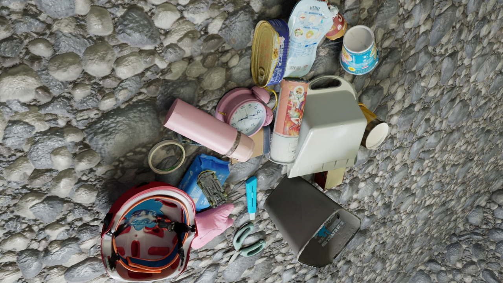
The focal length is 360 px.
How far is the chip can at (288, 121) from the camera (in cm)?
91.0
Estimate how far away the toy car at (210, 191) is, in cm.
86.4
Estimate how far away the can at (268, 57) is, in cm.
79.0
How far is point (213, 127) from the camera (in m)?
0.753
